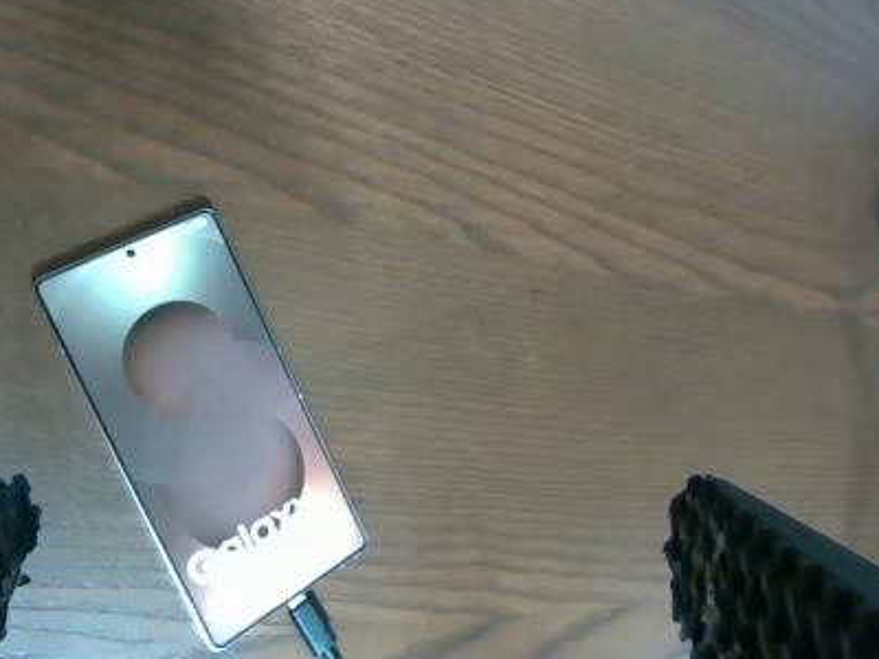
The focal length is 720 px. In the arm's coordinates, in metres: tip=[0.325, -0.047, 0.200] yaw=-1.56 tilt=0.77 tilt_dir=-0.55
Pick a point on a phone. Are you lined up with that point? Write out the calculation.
Phone: at (223, 460)
Spot straight below the gripper: (106, 432)
Gap right in the picture ≈ 0.048 m
Gap up in the picture ≈ -0.013 m
Picture right, in the arm's axes = (cos(yaw), sin(yaw)) = (cos(-1.56), sin(-1.56)) = (0.011, -1.000)
Picture up, in the arm's axes = (-sin(yaw), cos(yaw)) = (1.000, 0.011)
Move = gap right × picture right + gap up × picture up = 0.048 × (0.011, -1.000) + (-0.013) × (1.000, 0.011) = (-0.012, -0.048) m
New position = tip + move = (0.325, -0.047) + (-0.012, -0.048) = (0.313, -0.095) m
Length of the move = √((-0.012)² + (-0.048)²) = 0.049 m
Lined up (within 0.02 m)? 0.049 ≥ 0.02, so no
